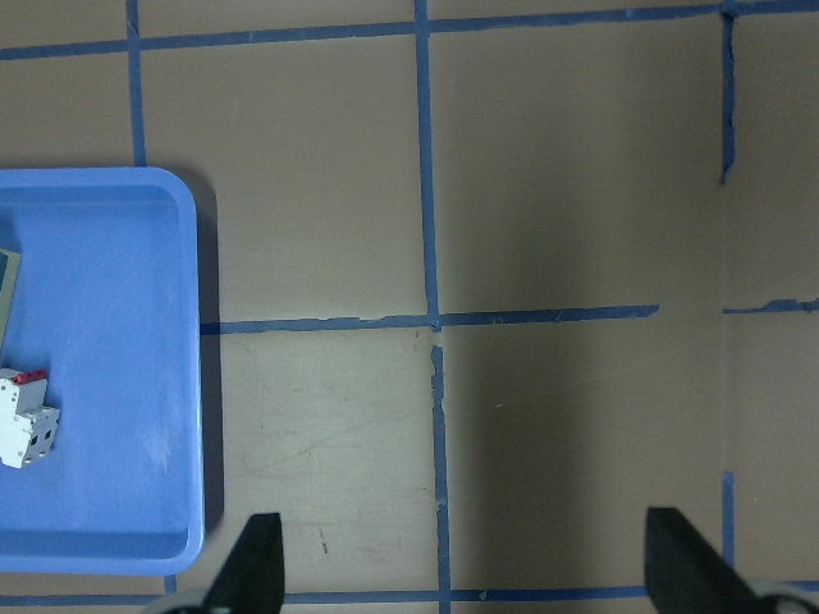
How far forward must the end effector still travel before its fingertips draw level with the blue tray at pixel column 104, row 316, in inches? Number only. 13.6
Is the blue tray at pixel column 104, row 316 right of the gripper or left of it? left
